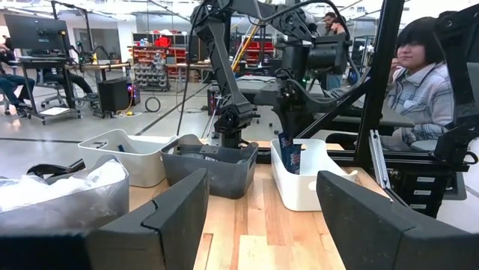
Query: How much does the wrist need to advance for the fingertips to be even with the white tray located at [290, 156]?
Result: approximately 36.5 cm
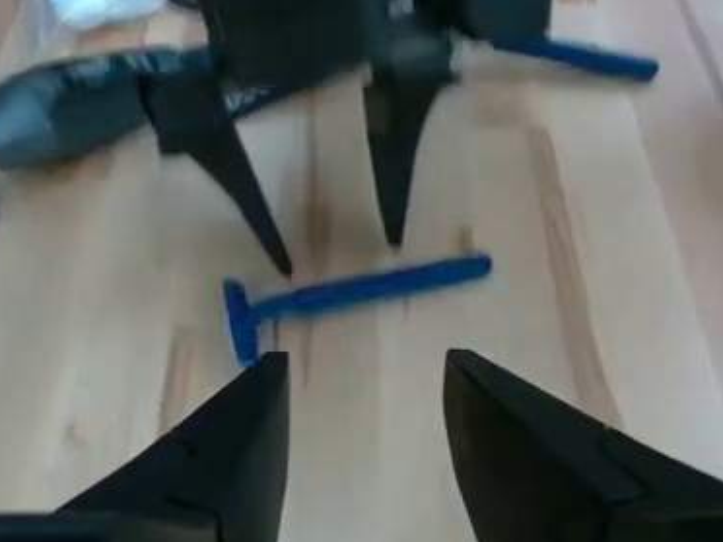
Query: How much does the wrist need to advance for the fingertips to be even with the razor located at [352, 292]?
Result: approximately 15.6 cm
